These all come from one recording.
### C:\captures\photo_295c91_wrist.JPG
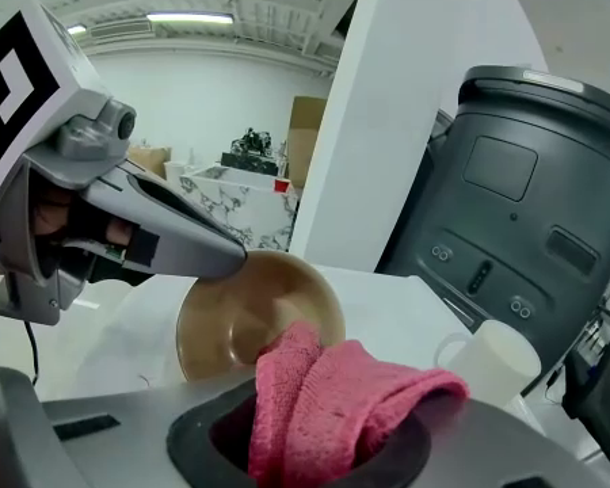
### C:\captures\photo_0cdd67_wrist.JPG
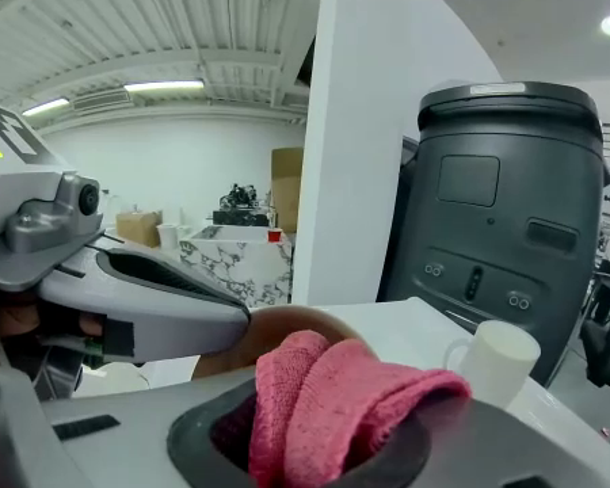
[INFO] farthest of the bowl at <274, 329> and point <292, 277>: point <292, 277>
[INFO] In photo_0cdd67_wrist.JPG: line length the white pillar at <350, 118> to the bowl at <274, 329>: 55 centimeters
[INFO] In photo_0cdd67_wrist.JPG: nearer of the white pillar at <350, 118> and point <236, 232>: the white pillar at <350, 118>
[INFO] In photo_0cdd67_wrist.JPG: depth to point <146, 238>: 306 centimeters
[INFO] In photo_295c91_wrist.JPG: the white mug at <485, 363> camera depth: 14 centimeters
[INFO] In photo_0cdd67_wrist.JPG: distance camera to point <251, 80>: 290 centimeters
